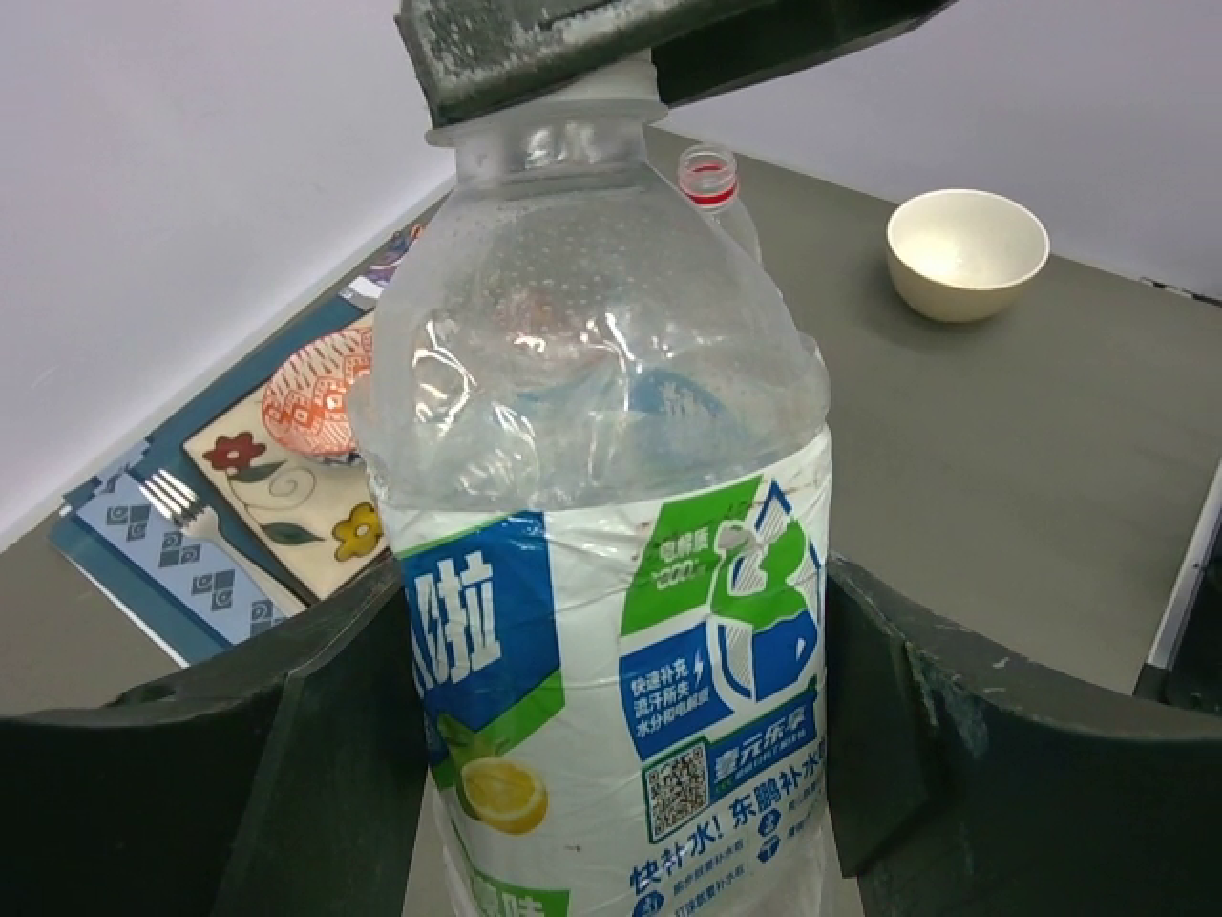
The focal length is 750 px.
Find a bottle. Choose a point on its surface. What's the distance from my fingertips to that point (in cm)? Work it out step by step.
Where the fingertips would meet: pixel (625, 556), depth ~ 14.9 cm
Bottle: pixel (587, 419), depth ~ 8.8 cm
Forward = object depth - fingertip depth = 8.8 - 14.9 = -6.1 cm
Right of the fingertips ~ -0.5 cm
Down from the fingertips ~ -2.4 cm
Straight-line distance = sqrt(forward**2 + right**2 + down**2) = sqrt((-6.1)**2 + (-0.5)**2 + (-2.4)**2) = 6.6 cm
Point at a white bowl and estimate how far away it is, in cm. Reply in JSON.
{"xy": [965, 249], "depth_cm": 60.0}
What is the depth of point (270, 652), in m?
0.090
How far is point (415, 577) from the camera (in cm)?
9.4
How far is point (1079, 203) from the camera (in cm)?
63.8
